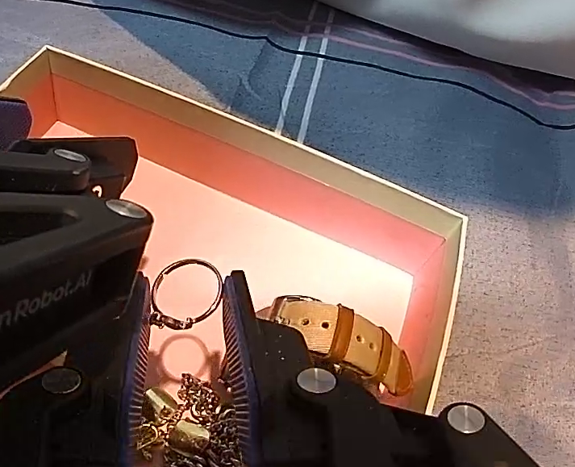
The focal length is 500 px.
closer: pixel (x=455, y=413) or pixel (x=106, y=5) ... Pixel (x=455, y=413)
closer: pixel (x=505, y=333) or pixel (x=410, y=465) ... Pixel (x=410, y=465)
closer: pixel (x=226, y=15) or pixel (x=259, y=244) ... Pixel (x=259, y=244)
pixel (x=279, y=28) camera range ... 30.2 cm
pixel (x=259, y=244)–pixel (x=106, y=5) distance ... 19.9 cm
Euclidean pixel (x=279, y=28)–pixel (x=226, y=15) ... 3.6 cm
